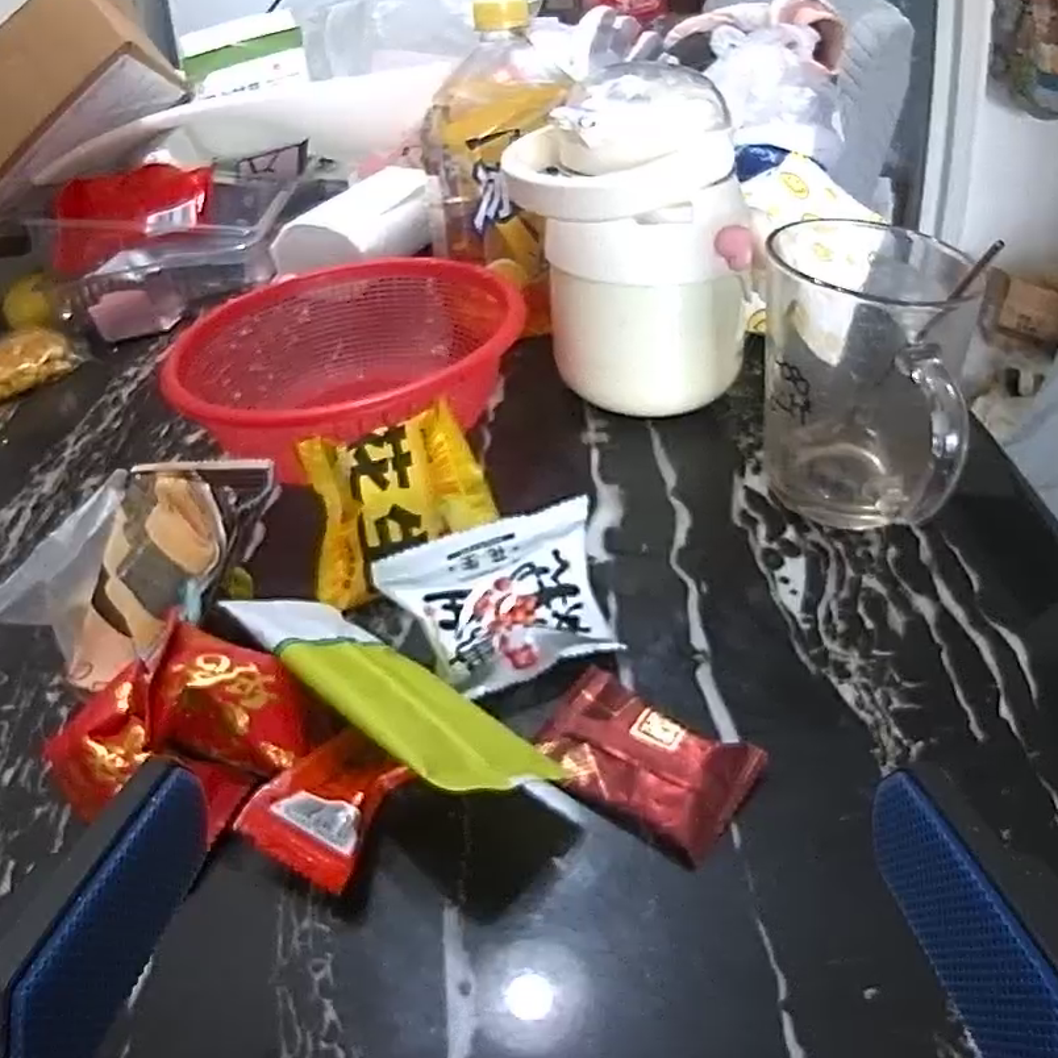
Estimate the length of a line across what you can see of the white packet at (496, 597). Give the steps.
Real size: about 5.3 cm
Edge pixels: (475, 528), (522, 681)
Size in the image = sqrt((522 - 475)^2 + (681 - 528)^2) = 160 px
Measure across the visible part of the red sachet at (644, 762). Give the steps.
Real size: about 3.3 cm
Edge pixels: (614, 813), (671, 718)
Size in the image = sqrt((671 - 614)^2 + (813 - 718)^2) = 111 px
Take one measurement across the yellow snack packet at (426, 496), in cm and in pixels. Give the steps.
Real size: about 6.4 cm
Edge pixels: (326, 524), (484, 480)
Size in the image = sqrt((484 - 326)^2 + (524 - 480)^2) = 164 px
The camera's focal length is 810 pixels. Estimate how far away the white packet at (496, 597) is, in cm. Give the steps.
Distance from the camera = focal length * real size / size in the image = 810 * 5.3 / 160 = 26.8 cm
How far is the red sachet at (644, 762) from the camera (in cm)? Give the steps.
Distance from the camera = focal length * real size / size in the image = 810 * 3.3 / 111 = 24.1 cm
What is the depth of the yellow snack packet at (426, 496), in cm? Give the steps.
Distance from the camera = focal length * real size / size in the image = 810 * 6.4 / 164 = 31.6 cm
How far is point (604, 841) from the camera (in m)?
0.224
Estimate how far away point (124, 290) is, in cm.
50.9
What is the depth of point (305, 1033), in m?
0.180
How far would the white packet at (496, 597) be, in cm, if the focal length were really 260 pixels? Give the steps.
Distance from the camera = focal length * real size / size in the image = 260 * 5.3 / 160 = 8.6 cm
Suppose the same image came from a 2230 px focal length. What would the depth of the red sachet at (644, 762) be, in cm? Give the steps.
Distance from the camera = focal length * real size / size in the image = 2230 * 3.3 / 111 = 66.3 cm
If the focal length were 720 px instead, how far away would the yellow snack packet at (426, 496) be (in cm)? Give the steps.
Distance from the camera = focal length * real size / size in the image = 720 * 6.4 / 164 = 28.1 cm
